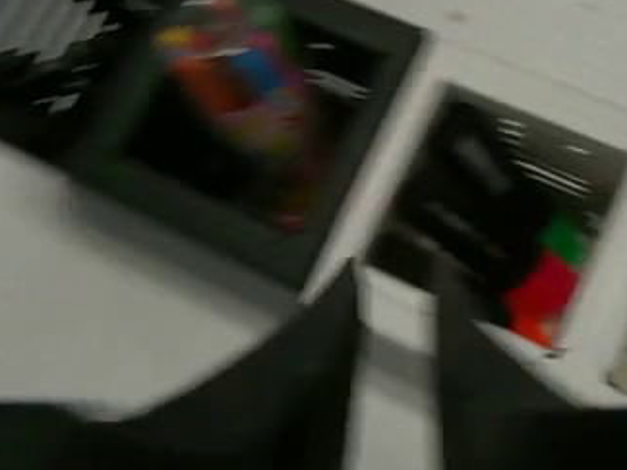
1. The surface at (171, 293) farther than the surface at (320, 70) by?
The distance from the camera to the surface at (171, 293) minus the distance to the surface at (320, 70) comes out to 116 millimeters.
2. How much distance separates the camera from the surface at (415, 89)?
The depth at the surface at (415, 89) is 268 millimeters.
3. What's the z-distance of the surface at (273, 424) from the camera?
From the look of it, the surface at (273, 424) is 76 millimeters from the camera.
4. camera to the surface at (401, 167) distance pls
The surface at (401, 167) lies at roughly 269 millimeters from the camera.
5. How far is the surface at (171, 293) away from the surface at (273, 424)?
distance from the surface at (171, 293) to the surface at (273, 424) is roughly 346 millimeters
6. Assess if the surface at (444, 31) is at a larger distance from the camera than the surface at (337, 198).
yep
